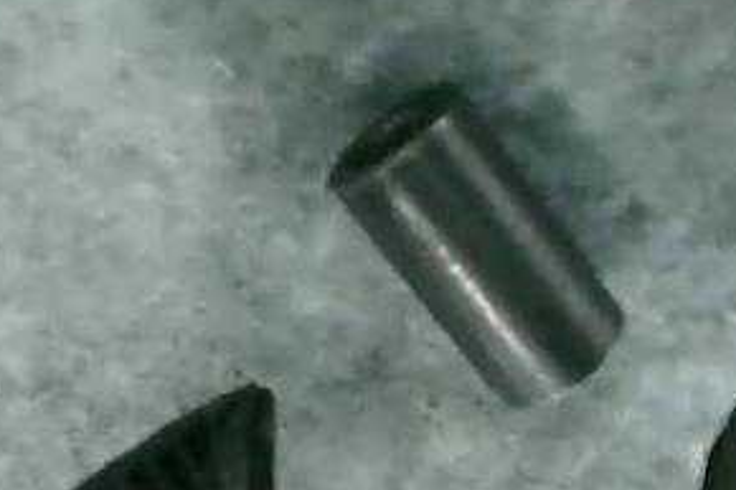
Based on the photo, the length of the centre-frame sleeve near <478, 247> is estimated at 39mm.
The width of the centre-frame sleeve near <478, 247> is 19mm.
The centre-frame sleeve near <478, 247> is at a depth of 133mm.
